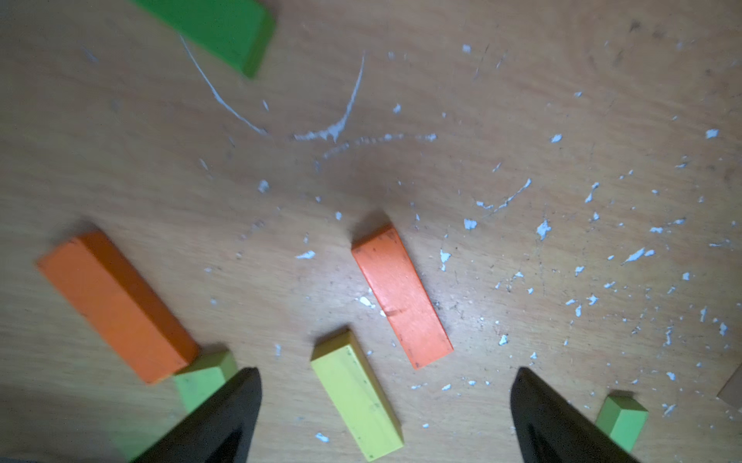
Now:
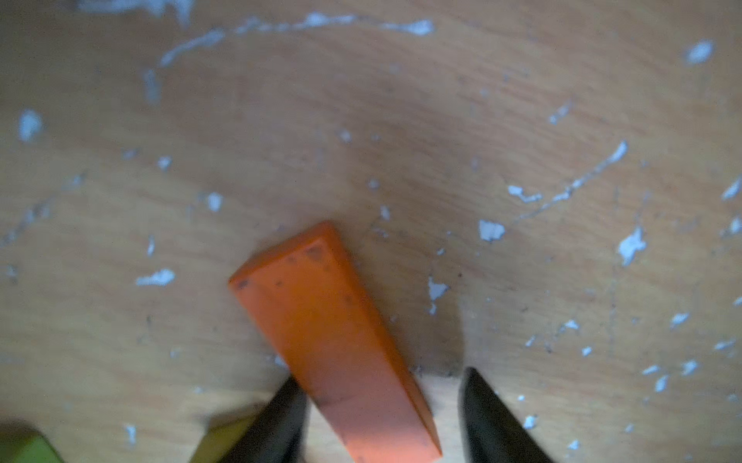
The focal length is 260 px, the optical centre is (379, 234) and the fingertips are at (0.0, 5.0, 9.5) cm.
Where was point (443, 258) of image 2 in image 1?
[447, 239]
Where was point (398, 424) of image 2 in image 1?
[429, 328]
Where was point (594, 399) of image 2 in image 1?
[540, 322]
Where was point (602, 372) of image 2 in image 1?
[541, 304]
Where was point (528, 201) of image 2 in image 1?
[487, 208]
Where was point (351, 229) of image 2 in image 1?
[401, 226]
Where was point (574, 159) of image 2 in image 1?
[506, 187]
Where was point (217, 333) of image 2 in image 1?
[332, 284]
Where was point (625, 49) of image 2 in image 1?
[522, 139]
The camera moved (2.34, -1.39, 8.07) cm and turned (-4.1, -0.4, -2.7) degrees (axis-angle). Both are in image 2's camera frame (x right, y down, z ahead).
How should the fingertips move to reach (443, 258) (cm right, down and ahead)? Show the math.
Same point in image 1: (447, 239)
Lens distortion: small
Corrected for the turn = (447, 239) rotated by (4.1, 0.4, 2.7) degrees = (449, 224)
Shift in y = 224 - 258 = -34 px
Pixels from centre = 224 - 234 = -10 px
Depth = (focal length × move down - pixels from centre × move ahead) / shift = (260 × (-1.39) - (-10) × 8.07) / (-34) = (-361.4 - (-80.7)) / (-34) = -280.7 / (-34) = 8.3 cm
Right of the camera = (x - centre x) × depth / focal length = (443 - 379) × 8.3 / 260 = 2.0 cm
Down from the camera = (y - centre y) × depth / focal length = (258 - 234) × 8.3 / 260 = 0.8 cm
Offset = (right, down, depth) - fingertips = (2.0, 0.8, 8.3) - (0.0, 5.0, 9.5) = (2.0, -4.2, -1.2) cm
Between the fingers? no
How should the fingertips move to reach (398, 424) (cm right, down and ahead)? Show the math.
Same point in image 1: (429, 328)
Lens distortion: small
Corrected for the turn = (429, 328) rotated by (4.1, 0.4, 2.7) degrees = (426, 310)
Shift in y = 310 - 424 = -114 px
Pixels from centre = 310 - 234 = 76 px
Depth = (focal length × move down - pixels from centre × move ahead) / shift = (260 × (-1.39) - 76 × 8.07) / (-114) = (-361.4 - 613.32) / (-114) = -974.72 / (-114) = 8.6 cm
Right of the camera ≈ 0.6 cm
Down from the camera ≈ 5.9 cm
Offset = (right, down, depth) - fingertips = (0.6, 5.9, 8.6) - (0.0, 5.0, 9.5) = (0.6, 0.9, -0.9) cm
Between the fingers? yes
